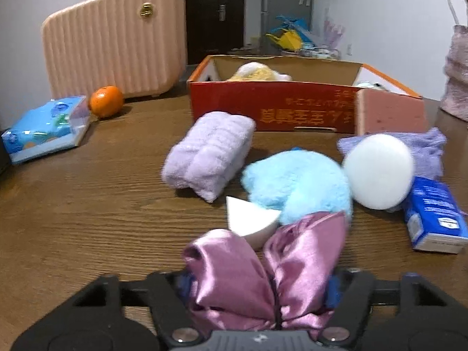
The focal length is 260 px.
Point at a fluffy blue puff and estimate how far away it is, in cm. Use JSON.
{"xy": [297, 183], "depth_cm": 19.1}
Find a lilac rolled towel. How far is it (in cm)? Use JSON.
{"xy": [208, 154], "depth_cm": 20.4}
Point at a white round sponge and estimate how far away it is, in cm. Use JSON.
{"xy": [378, 171], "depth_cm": 18.9}
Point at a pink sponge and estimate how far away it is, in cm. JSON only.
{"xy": [389, 116], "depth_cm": 27.3}
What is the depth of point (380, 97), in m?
0.270
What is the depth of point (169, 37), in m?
0.376
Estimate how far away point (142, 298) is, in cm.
8.8
